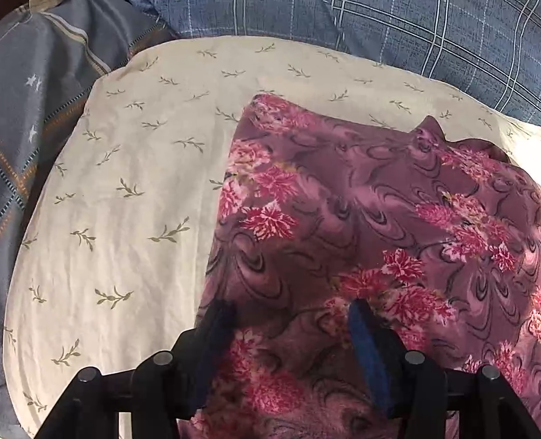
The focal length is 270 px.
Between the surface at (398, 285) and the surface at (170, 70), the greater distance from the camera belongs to the surface at (170, 70).
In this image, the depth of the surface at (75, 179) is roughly 0.180 m.
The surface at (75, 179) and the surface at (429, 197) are 0.264 m apart.
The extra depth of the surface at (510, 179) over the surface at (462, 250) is 0.030 m.
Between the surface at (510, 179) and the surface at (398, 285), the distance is 0.153 m.
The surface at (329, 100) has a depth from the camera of 0.247 m.
